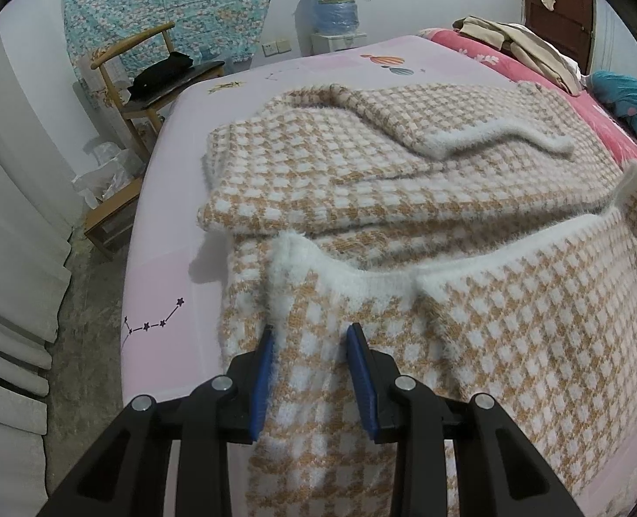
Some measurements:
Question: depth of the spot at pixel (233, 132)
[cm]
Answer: That's 17.4 centimeters.

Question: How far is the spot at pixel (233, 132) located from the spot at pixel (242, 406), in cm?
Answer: Approximately 17.7 centimeters.

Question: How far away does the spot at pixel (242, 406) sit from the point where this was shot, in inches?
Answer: Roughly 2.7 inches from the viewpoint.

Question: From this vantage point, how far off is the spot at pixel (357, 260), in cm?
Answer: 13.2 centimeters.

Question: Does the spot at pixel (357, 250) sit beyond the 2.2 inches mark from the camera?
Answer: Yes

